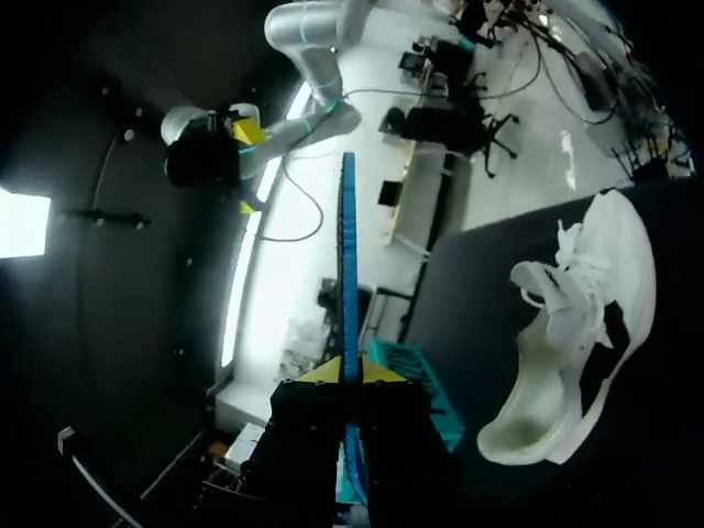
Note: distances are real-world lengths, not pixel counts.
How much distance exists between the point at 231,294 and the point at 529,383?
10.284 ft

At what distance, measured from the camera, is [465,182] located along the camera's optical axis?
2.441 metres

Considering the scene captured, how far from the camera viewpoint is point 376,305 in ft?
10.486

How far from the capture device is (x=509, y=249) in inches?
14.47

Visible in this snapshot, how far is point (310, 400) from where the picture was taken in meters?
0.070

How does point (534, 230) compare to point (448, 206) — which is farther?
point (448, 206)

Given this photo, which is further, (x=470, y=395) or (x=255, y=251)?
(x=255, y=251)

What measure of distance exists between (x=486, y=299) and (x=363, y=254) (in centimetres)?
273.7

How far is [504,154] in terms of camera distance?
61.85 inches

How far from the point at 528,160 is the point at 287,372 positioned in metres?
3.950

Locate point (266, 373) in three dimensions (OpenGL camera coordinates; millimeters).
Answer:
(-1397, -1677, -3329)

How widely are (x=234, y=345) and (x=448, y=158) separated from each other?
452.7 cm

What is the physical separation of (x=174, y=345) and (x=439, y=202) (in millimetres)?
4494

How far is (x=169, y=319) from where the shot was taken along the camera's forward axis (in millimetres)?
2449

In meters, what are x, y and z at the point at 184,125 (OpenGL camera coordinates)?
(-0.268, 0.229, -0.242)

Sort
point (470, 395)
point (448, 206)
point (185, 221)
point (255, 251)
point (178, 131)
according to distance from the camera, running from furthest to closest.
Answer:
point (255, 251)
point (448, 206)
point (185, 221)
point (470, 395)
point (178, 131)

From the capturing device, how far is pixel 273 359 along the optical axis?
3296 millimetres

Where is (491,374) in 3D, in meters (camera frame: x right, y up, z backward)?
(0.235, -0.177, -0.316)

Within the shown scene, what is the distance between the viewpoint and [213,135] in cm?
23.0

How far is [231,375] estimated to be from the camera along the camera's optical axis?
336.9 cm

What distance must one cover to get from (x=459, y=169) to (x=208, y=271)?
3.871m

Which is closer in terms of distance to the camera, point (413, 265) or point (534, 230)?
point (534, 230)

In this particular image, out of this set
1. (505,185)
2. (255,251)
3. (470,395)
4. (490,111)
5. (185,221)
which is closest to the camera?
(470,395)
